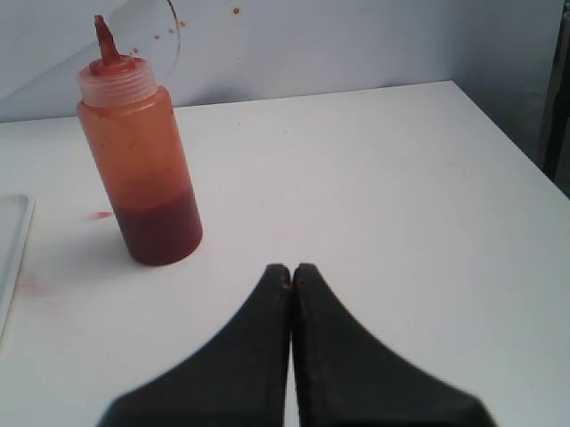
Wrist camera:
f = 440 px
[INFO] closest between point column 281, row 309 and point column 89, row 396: point column 281, row 309
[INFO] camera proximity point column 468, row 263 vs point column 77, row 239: point column 468, row 263
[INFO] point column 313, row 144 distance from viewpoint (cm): 56.9
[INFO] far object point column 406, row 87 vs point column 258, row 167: point column 406, row 87
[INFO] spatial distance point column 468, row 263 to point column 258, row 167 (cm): 26.2
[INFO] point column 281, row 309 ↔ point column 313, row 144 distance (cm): 48.8
